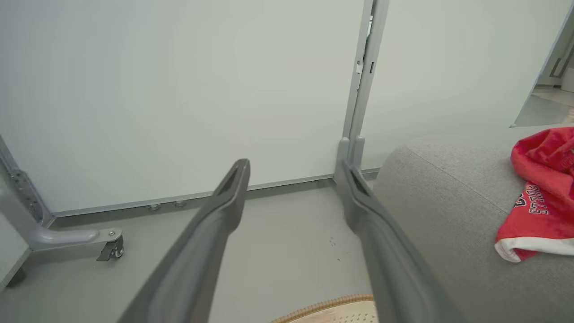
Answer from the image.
Q: distance between the surface at (360, 274) and the surface at (92, 178)?
A. 34.8 centimeters B. 121.2 centimeters C. 52.8 centimeters D. 80.0 centimeters
-> D
Who's closer to the camera, the surface at (250, 118) or the surface at (439, 172)?
A. the surface at (439, 172) B. the surface at (250, 118)
-> A
Give me the range from the camera to the surface at (360, 274).
A. 13.6 centimeters B. 58.8 centimeters C. 6.5 centimeters D. 28.3 centimeters
-> B
Determine whether the surface at (510, 72) or the surface at (129, 109) is closer to the camera.
A. the surface at (129, 109) B. the surface at (510, 72)
-> A
How far into the scene is the surface at (92, 178), counting from the camera?
A. 27.7 centimeters B. 60.4 centimeters
-> B
Give the depth of the surface at (131, 86) relative to the camera.
A. 76.4 centimeters B. 53.1 centimeters
-> B
